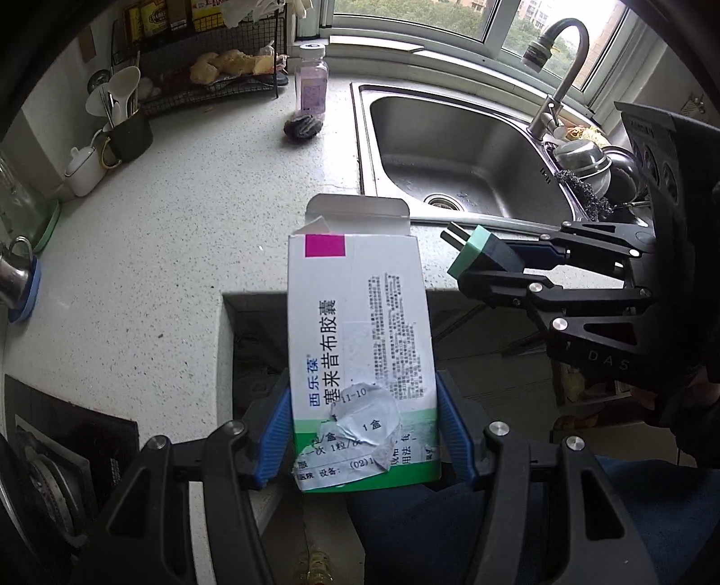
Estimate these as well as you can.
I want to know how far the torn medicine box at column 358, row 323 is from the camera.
99mm

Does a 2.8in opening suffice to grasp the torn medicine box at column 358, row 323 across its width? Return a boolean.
true

